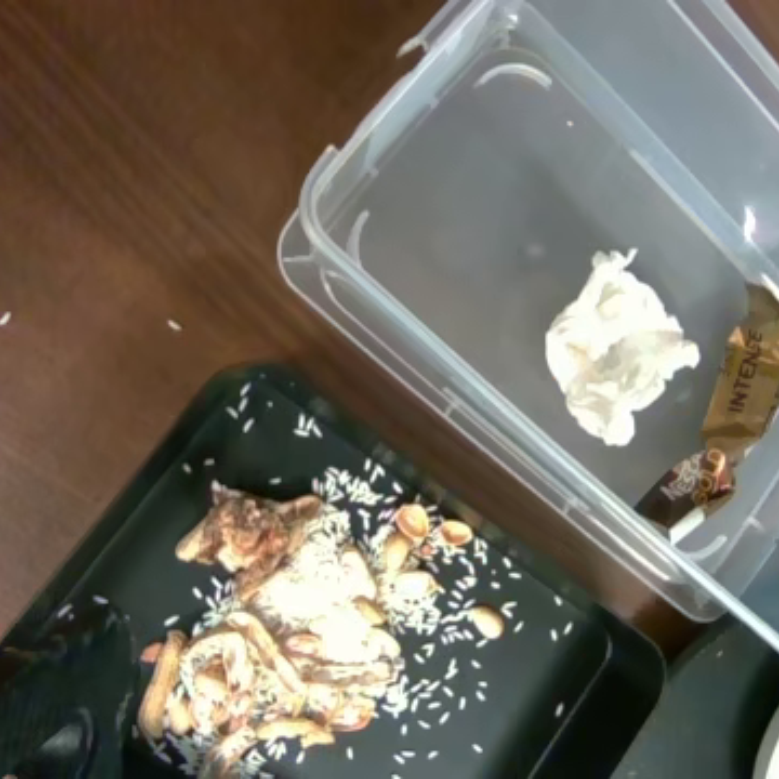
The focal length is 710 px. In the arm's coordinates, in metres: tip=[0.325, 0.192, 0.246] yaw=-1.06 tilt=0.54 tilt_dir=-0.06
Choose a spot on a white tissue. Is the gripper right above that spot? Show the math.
White tissue: at (619, 349)
Going straight down, the gripper lands at: (317, 455)
Offset right in the image: about 0.142 m
Offset up in the image: about 0.053 m
Image right, in the arm's axes = (cos(yaw), sin(yaw)) = (cos(-1.06), sin(-1.06)) = (0.489, -0.872)
Image up, in the arm's axes = (-sin(yaw), cos(yaw)) = (0.872, 0.489)
Move = offset right * image right + offset up * image up = 0.142 * (0.489, -0.872) + 0.053 * (0.872, 0.489) = (0.116, -0.098) m
Goal = tip + move = (0.325, 0.192) + (0.116, -0.098) = (0.441, 0.094) m
Length of the move = sqrt(0.116^2 + (-0.098)^2) = 0.152 m
Lined up (within 0.02 m)? 0.152 >= 0.02, so no
